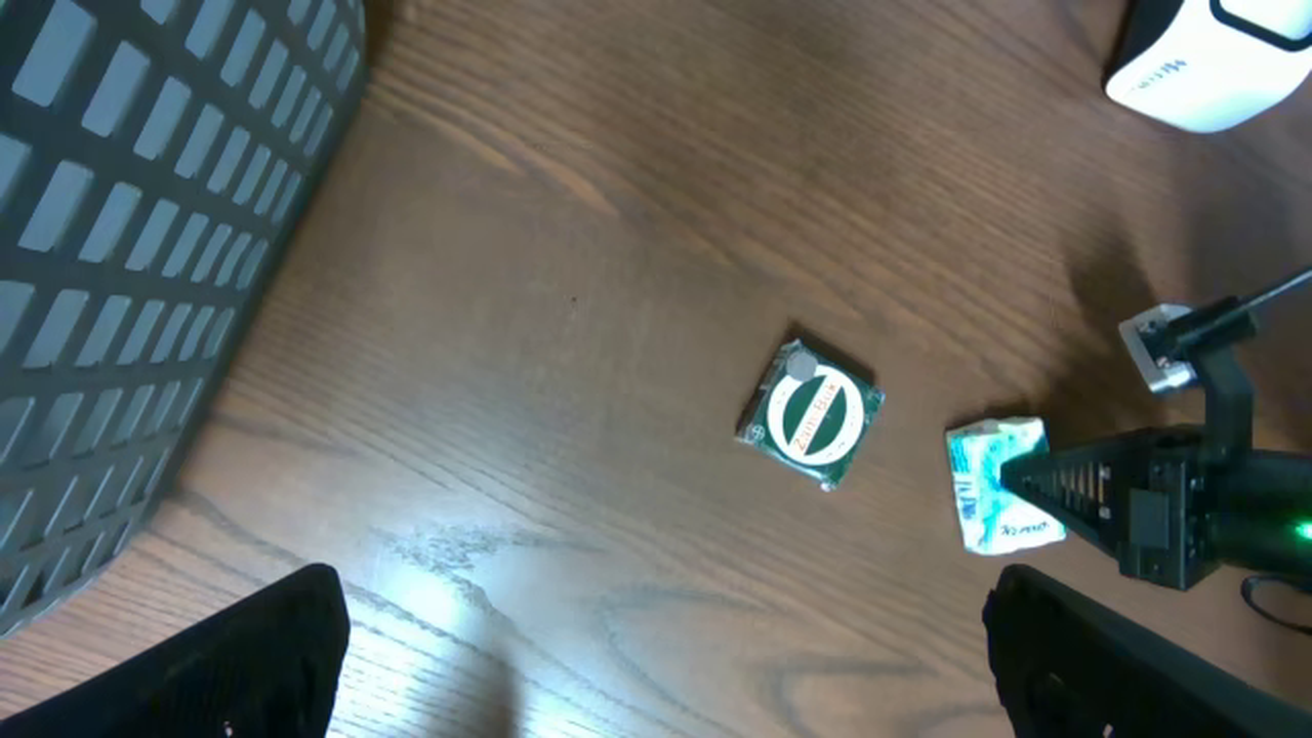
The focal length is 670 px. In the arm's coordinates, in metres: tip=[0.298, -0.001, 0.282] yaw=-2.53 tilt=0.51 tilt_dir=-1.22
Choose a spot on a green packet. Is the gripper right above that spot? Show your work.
Green packet: pixel (808, 417)
Where the gripper would land: (587, 446)
Gap right in the picture ≈ 0.123 m
Gap up in the picture ≈ 0.019 m
Picture right, in the arm's axes = (cos(yaw), sin(yaw)) = (cos(-2.53), sin(-2.53)) = (-0.819, -0.574)
Picture up, in the arm's axes = (-sin(yaw), cos(yaw)) = (0.574, -0.819)
Move = gap right * picture right + gap up * picture up = 0.123 * (-0.819, -0.574) + 0.019 * (0.574, -0.819) = (-0.090, -0.086) m
Goal = tip + move = (0.298, -0.001) + (-0.090, -0.086) = (0.208, -0.087) m
Distance to move = sqrt((-0.090)^2 + (-0.086)^2) = 0.124 m
Lined up (within 0.02 m)? 0.124 >= 0.02, so no
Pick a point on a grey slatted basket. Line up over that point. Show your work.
Grey slatted basket: pixel (179, 101)
Where the gripper would land: (587, 446)
Gap right in the picture ≈ -0.138 m
Gap up in the picture ≈ 0.121 m
Picture right, in the arm's axes = (cos(yaw), sin(yaw)) = (cos(-2.53), sin(-2.53)) = (-0.819, -0.574)
Picture up, in the arm's axes = (-sin(yaw), cos(yaw)) = (0.574, -0.819)
Move = gap right * picture right + gap up * picture up = -0.138 * (-0.819, -0.574) + 0.121 * (0.574, -0.819) = (0.182, -0.020) m
Goal = tip + move = (0.298, -0.001) + (0.182, -0.020) = (0.480, -0.021) m
Distance to move = sqrt(0.182^2 + (-0.020)^2) = 0.183 m
Lined up before the move (within 0.02 m)? 0.183 >= 0.02, so no
